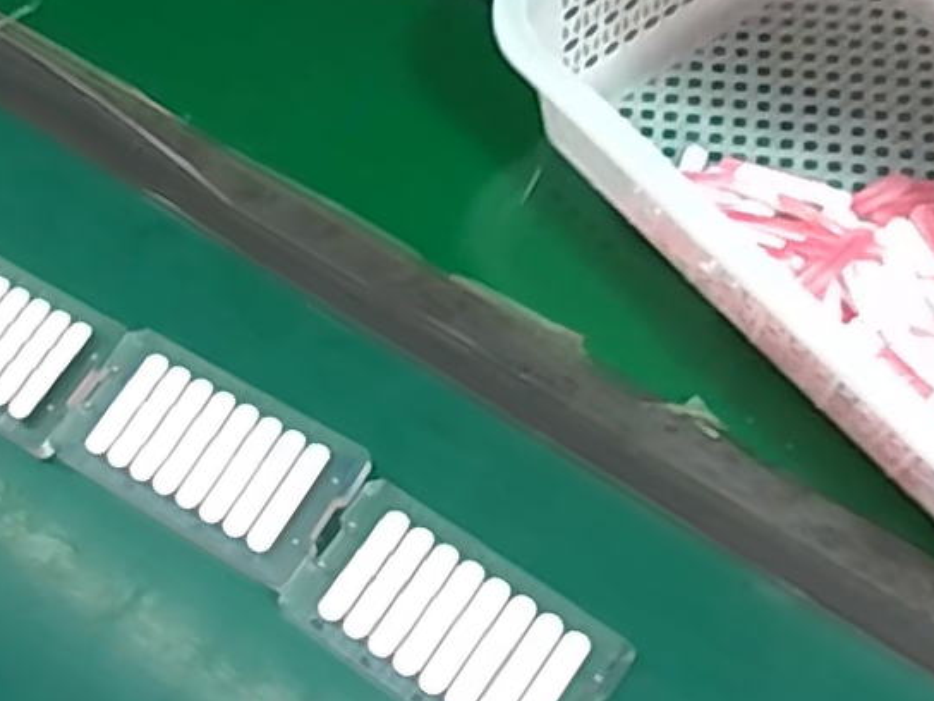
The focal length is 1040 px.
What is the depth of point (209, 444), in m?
0.432
